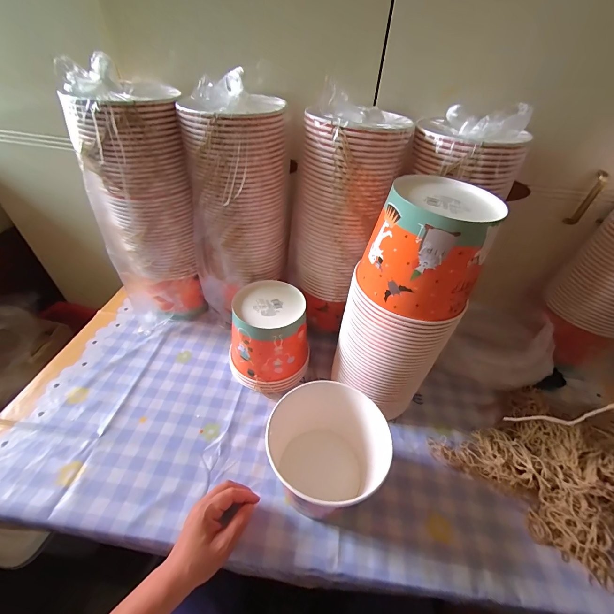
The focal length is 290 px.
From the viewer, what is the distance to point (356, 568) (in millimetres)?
397

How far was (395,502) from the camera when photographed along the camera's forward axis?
1.511 feet

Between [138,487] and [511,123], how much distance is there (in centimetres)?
75.2

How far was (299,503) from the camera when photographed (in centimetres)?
44.5

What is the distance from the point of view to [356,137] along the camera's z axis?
0.404 m

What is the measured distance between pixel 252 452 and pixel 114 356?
1.201 ft

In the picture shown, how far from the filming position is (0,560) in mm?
653

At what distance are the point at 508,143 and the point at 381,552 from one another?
592 mm

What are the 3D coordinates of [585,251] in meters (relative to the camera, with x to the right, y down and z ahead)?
(0.552, -0.109, 0.580)

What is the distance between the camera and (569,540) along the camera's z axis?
0.421 m

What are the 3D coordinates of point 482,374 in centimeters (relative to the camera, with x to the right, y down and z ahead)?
(35.8, 13.8, 59.6)

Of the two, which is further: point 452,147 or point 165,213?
point 165,213

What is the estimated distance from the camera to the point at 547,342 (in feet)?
1.782

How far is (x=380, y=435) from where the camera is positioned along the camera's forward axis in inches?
15.67

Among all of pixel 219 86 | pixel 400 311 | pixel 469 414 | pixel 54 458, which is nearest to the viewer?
pixel 400 311

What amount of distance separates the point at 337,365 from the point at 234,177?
0.370 metres

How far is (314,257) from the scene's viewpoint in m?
0.559

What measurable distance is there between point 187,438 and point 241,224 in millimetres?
381

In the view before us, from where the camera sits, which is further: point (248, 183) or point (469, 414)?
point (469, 414)

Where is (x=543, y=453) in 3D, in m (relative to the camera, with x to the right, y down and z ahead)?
(0.401, 0.248, 0.496)

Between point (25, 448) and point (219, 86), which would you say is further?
point (25, 448)

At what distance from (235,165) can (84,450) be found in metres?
0.516

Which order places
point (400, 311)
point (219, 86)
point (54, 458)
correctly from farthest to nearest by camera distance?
point (54, 458), point (219, 86), point (400, 311)
